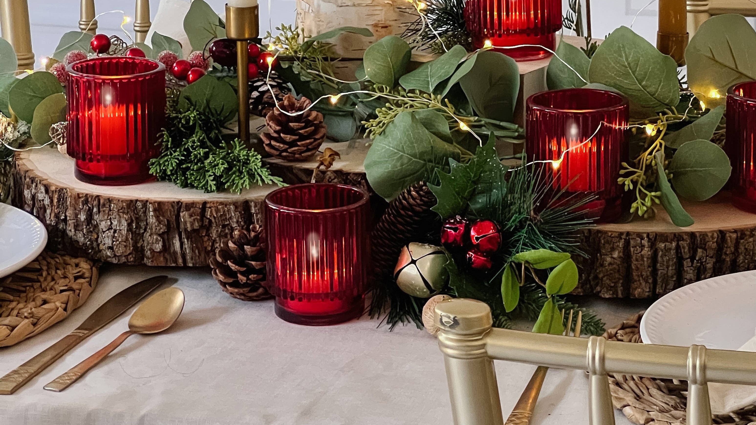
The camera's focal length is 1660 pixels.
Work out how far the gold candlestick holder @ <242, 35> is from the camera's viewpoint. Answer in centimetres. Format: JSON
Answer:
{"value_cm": 108.1}
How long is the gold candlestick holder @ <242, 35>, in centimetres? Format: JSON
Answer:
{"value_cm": 9.0}
